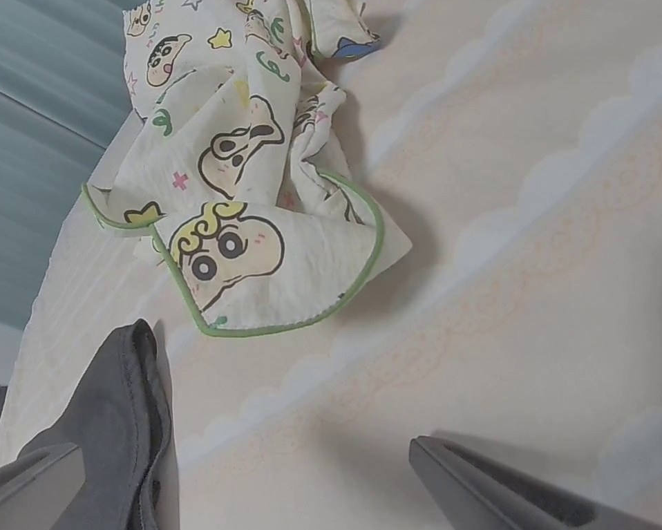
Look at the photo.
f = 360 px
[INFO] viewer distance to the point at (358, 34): 19.1 cm
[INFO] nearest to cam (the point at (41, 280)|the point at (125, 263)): the point at (125, 263)
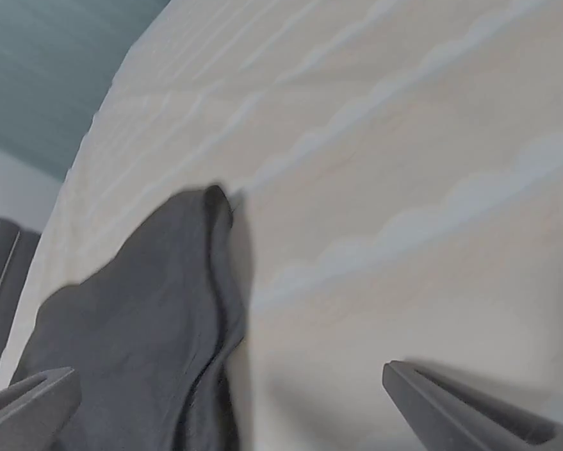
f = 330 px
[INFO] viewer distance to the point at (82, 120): 172.2 cm
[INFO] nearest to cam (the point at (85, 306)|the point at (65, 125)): the point at (85, 306)
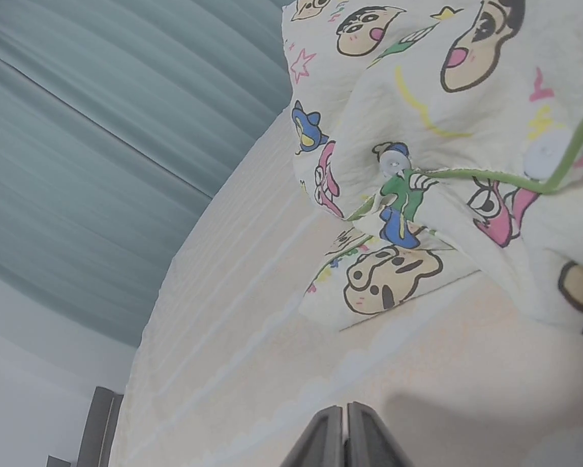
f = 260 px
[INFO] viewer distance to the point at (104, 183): 143.1 cm
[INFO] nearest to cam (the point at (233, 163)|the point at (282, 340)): the point at (282, 340)
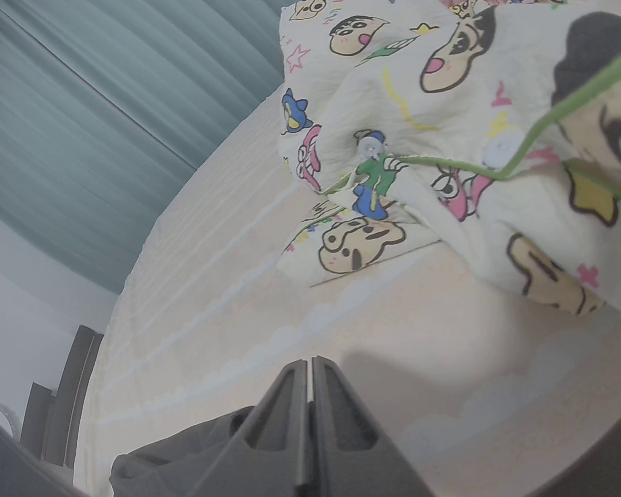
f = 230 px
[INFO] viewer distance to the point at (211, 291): 23.7 cm
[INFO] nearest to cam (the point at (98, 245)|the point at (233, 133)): the point at (233, 133)
